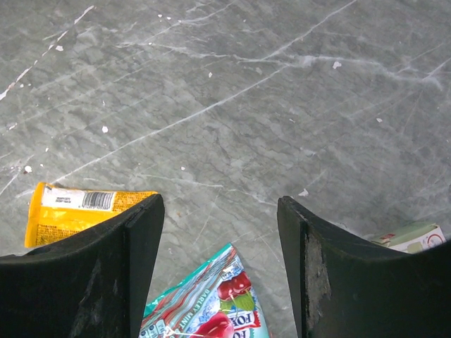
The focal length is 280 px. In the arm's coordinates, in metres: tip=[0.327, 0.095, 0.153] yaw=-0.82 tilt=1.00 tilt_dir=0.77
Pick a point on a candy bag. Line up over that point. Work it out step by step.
Candy bag: pixel (213, 304)
Where the gripper would land: (232, 198)
Gap right in the image ≈ -0.016 m
Gap up in the image ≈ -0.097 m
Image right, in the arm's axes = (cos(yaw), sin(yaw)) = (cos(-0.82), sin(-0.82)) = (0.682, -0.731)
Image up, in the arm's axes = (-sin(yaw), cos(yaw)) = (0.731, 0.682)
Move = gap right * image right + gap up * image up = -0.016 * (0.682, -0.731) + (-0.097) * (0.731, 0.682) = (-0.082, -0.054) m
New position = tip + move = (0.327, 0.095) + (-0.082, -0.054) = (0.245, 0.041) m
Distance to move = sqrt((-0.082)^2 + (-0.054)^2) = 0.098 m
Lined up to begin with (within 0.02 m)? 0.098 >= 0.02, so no
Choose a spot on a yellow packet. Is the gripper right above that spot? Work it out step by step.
Yellow packet: pixel (61, 213)
Where the gripper would land: (232, 198)
Gap right in the image ≈ -0.171 m
Gap up in the image ≈ -0.016 m
Image right, in the arm's axes = (cos(yaw), sin(yaw)) = (cos(-0.82), sin(-0.82)) = (0.682, -0.731)
Image up, in the arm's axes = (-sin(yaw), cos(yaw)) = (0.731, 0.682)
Move = gap right * image right + gap up * image up = -0.171 * (0.682, -0.731) + (-0.016) * (0.731, 0.682) = (-0.128, 0.114) m
New position = tip + move = (0.327, 0.095) + (-0.128, 0.114) = (0.199, 0.209) m
Distance to move = sqrt((-0.128)^2 + 0.114^2) = 0.171 m
Lined up (within 0.02 m)? 0.171 >= 0.02, so no
